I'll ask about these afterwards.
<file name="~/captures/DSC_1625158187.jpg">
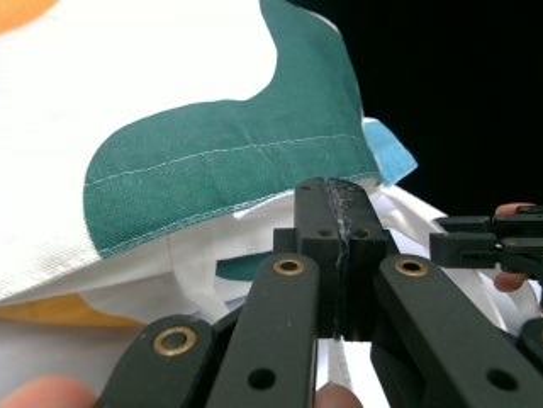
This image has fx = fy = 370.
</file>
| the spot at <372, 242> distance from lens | 82mm. |
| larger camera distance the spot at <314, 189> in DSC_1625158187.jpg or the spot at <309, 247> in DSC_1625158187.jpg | The spot at <314, 189> in DSC_1625158187.jpg. |
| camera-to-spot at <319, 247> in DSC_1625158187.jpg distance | 84mm. |
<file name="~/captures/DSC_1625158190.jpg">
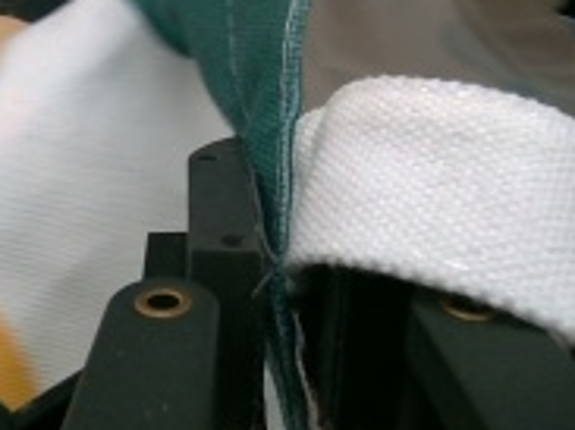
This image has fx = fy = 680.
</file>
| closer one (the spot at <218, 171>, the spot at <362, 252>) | The spot at <362, 252>. |
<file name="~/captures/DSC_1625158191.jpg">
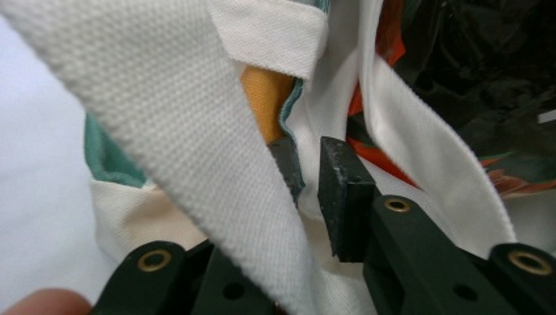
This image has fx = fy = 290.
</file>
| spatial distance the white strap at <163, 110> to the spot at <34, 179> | 152mm. |
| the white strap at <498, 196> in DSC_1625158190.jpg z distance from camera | 84mm. |
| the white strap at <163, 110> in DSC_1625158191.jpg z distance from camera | 45mm. |
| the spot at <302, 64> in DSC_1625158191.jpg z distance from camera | 102mm. |
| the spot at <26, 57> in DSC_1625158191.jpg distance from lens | 190mm. |
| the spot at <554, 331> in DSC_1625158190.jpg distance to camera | 77mm. |
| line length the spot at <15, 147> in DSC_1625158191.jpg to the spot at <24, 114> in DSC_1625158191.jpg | 23mm. |
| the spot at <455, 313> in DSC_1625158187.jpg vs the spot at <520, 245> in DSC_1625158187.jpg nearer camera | The spot at <455, 313> in DSC_1625158187.jpg. |
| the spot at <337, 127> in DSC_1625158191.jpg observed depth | 119mm. |
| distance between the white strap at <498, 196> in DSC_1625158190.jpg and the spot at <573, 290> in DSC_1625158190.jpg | 13mm. |
